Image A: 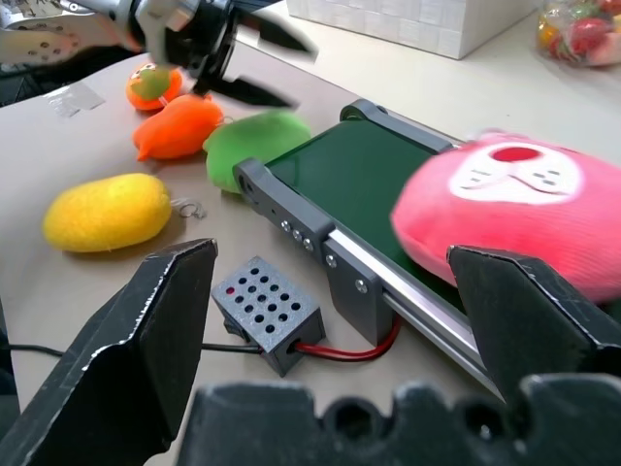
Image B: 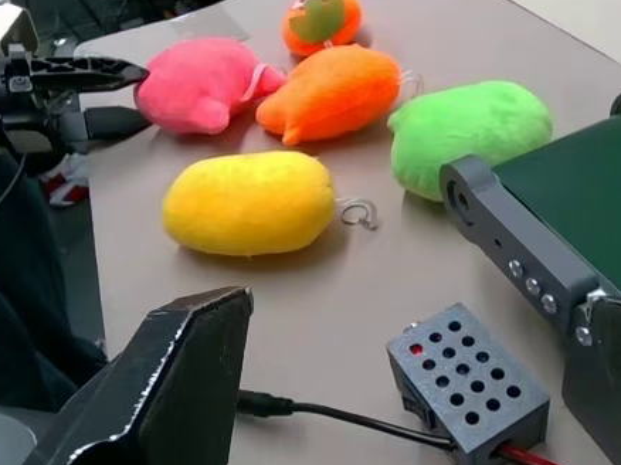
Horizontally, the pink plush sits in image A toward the right.
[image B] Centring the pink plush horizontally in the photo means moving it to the right.
